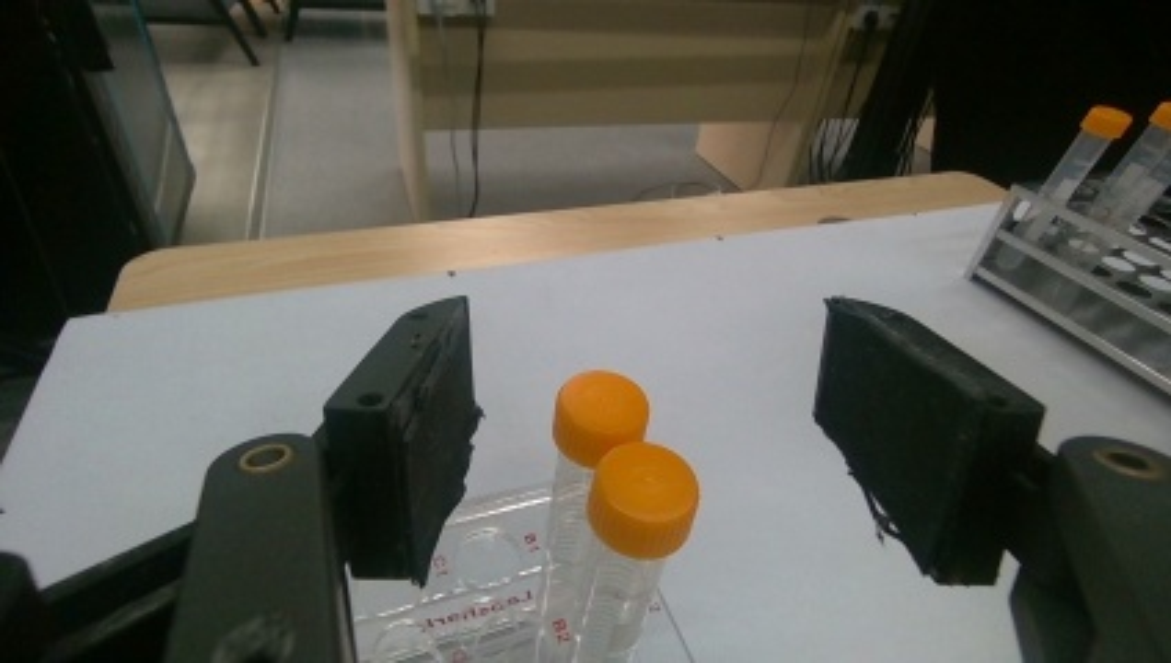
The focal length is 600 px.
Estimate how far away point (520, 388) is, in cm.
30.5
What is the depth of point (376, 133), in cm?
231.1
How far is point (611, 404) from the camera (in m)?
0.131
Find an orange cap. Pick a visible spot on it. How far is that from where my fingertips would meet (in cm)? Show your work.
Where the fingertips would meet: pixel (638, 342), depth ≈ 11.2 cm
Orange cap: pixel (644, 490), depth ≈ 11.3 cm
Forward = object depth - fingertip depth = 11.3 - 11.2 = 0.1 cm
Right of the fingertips ≈ 0.2 cm
Down from the fingertips ≈ 2.8 cm
Total distance = √(forward² + right² + down²) = √(0.1² + 0.2² + 2.8²) = 2.8 cm
